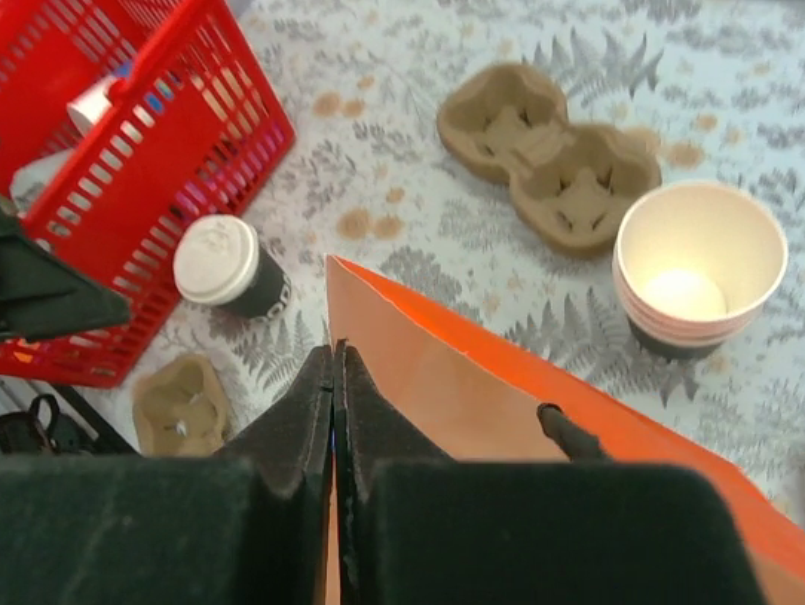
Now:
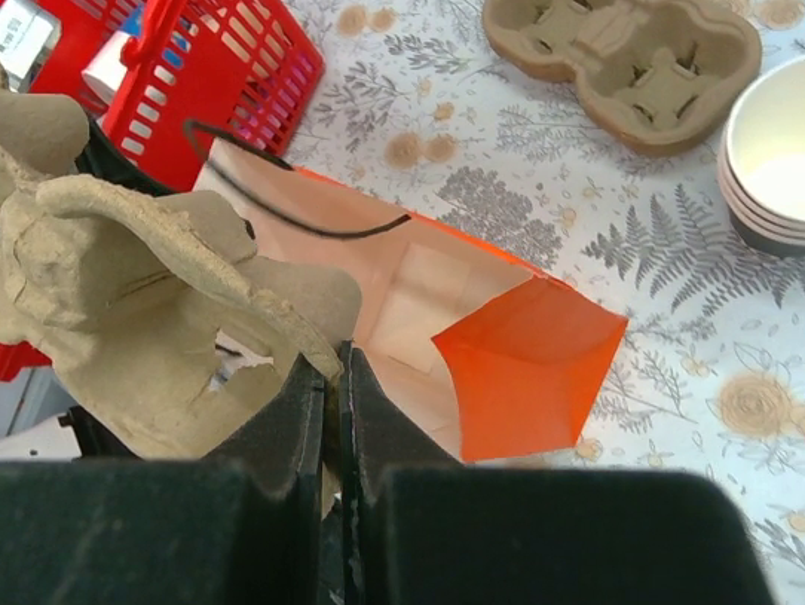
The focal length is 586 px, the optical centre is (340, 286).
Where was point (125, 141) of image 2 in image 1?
[94, 168]
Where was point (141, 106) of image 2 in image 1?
[117, 140]
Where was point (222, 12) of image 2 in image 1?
[208, 74]
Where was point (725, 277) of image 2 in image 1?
[621, 374]
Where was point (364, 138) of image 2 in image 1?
[320, 208]
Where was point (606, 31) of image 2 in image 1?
[539, 146]
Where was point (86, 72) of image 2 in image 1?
[72, 105]
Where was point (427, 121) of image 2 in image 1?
[379, 201]
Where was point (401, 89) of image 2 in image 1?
[361, 170]
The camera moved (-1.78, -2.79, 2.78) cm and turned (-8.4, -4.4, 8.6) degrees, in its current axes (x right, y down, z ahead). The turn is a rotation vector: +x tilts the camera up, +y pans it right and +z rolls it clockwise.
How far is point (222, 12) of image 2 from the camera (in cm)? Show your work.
In image 1: (208, 74)
Lens distortion: small
With the camera's turn undone = (208, 74) rotated by (8.4, 4.4, -8.6) degrees = (210, -4)
Disparity in y = -4 - 12 = -16 px
Pixels from centre = -4 - 286 = -290 px
Depth = (focal length * move down - pixels from centre * move ahead) / disparity = (586 * (-2.79) - (-290) * 2.78) / (-16) = (-1634.94 - (-806.2)) / (-16) = -828.74 / (-16) = 51.8 cm
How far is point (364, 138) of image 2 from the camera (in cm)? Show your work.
In image 1: (320, 208)
Lens distortion: small
With the camera's turn undone = (320, 208) rotated by (8.4, 4.4, -8.6) degrees = (347, 119)
Disparity in y = 119 - 138 = -19 px
Pixels from centre = 119 - 286 = -167 px
Depth = (focal length * move down - pixels from centre * move ahead) / disparity = (586 * (-2.79) - (-167) * 2.78) / (-19) = (-1634.94 - (-464.26)) / (-19) = -1170.68 / (-19) = 61.6 cm
